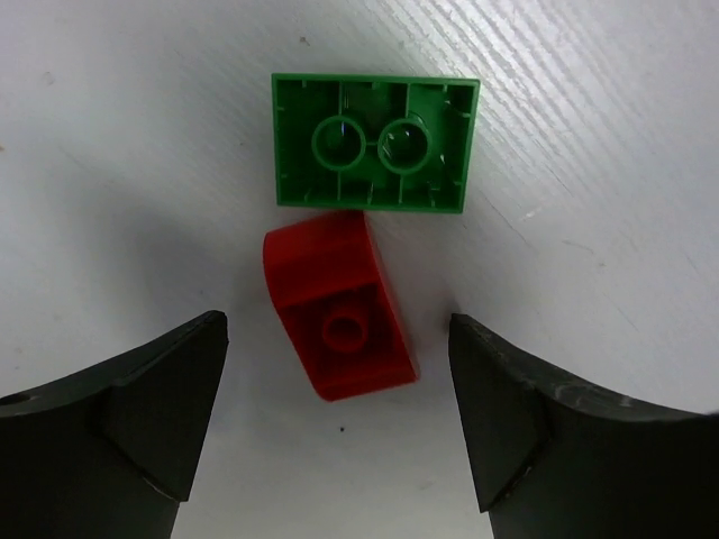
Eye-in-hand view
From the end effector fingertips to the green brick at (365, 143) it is 64 mm.
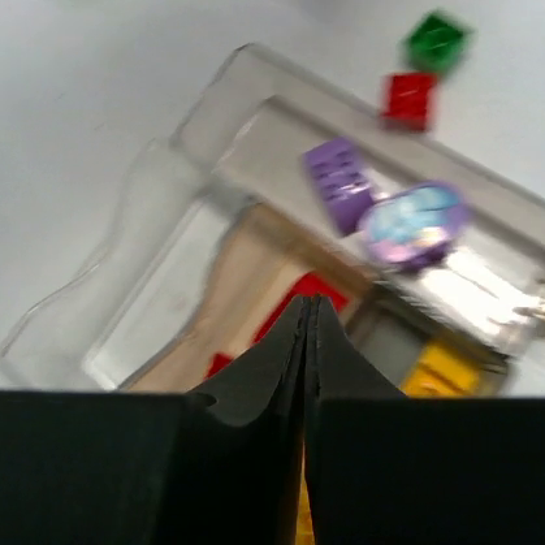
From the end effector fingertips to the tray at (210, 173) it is 236 mm.
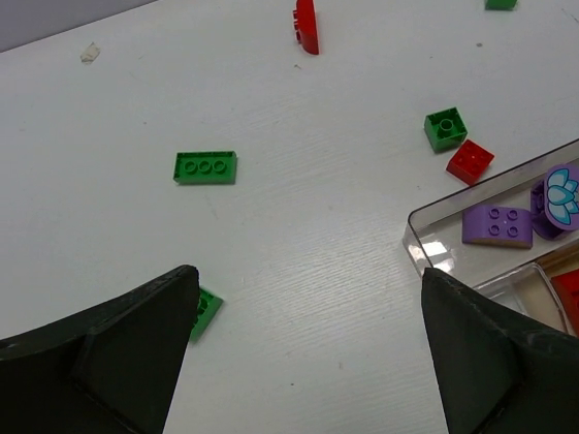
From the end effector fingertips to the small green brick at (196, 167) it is 319 mm.
